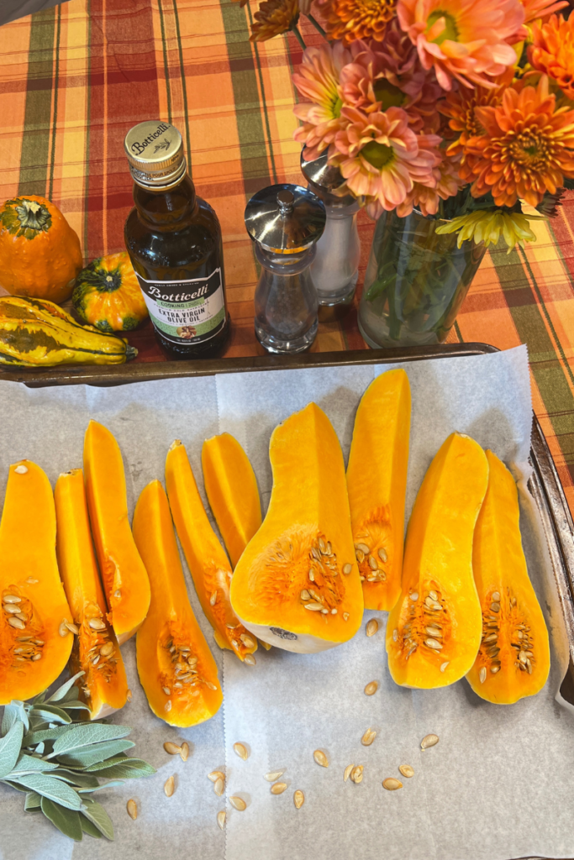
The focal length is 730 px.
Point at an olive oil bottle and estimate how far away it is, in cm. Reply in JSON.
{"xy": [176, 246], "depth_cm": 41.7}
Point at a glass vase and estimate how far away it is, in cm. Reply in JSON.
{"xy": [415, 281], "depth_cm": 43.9}
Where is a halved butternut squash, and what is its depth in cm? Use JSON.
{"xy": [439, 572], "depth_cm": 41.5}
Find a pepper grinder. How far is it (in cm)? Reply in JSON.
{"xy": [286, 264], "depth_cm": 43.7}
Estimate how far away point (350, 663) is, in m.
0.416
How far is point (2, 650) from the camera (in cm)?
39.2
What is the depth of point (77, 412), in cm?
45.6
